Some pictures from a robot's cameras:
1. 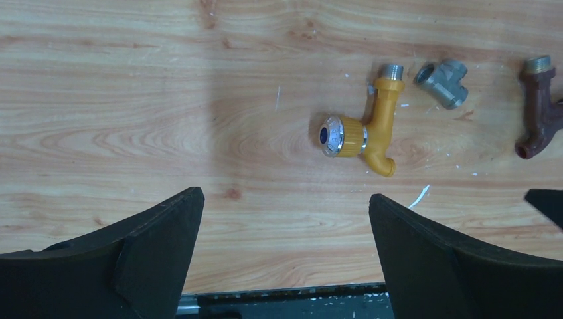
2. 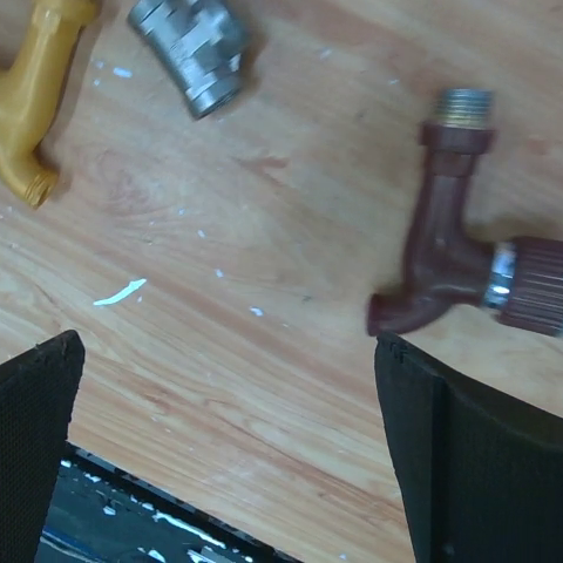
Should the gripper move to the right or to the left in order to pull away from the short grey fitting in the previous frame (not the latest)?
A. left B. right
A. left
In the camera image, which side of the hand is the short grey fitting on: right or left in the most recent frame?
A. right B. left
B. left
